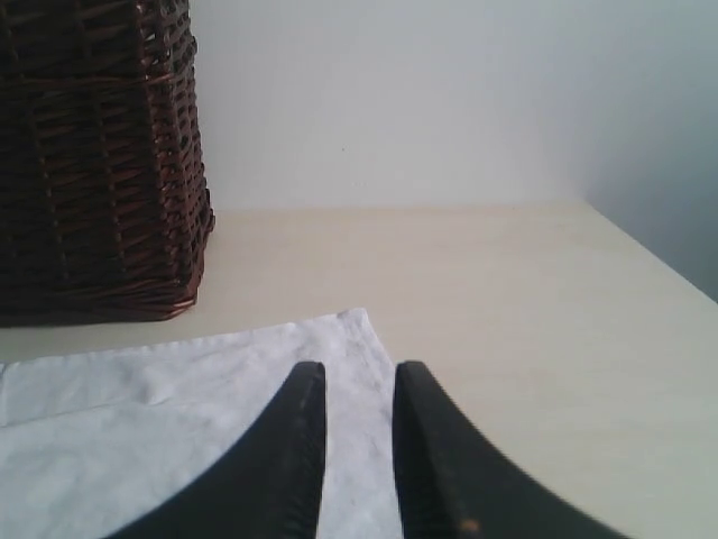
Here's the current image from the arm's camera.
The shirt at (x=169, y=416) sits 37.7 centimeters from the camera.
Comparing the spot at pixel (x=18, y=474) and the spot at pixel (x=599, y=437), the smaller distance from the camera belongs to the spot at pixel (x=18, y=474).
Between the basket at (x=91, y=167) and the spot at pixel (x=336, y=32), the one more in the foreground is the basket at (x=91, y=167).
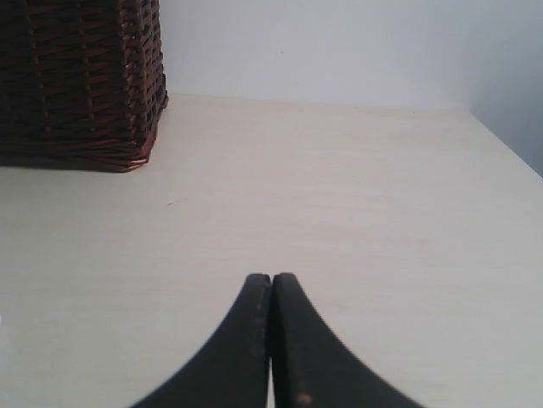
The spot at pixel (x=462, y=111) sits 72.7 centimeters from the camera.
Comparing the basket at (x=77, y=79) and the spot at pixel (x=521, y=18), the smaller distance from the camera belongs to the basket at (x=77, y=79).
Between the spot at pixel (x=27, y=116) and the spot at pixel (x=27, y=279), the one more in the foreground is the spot at pixel (x=27, y=279).
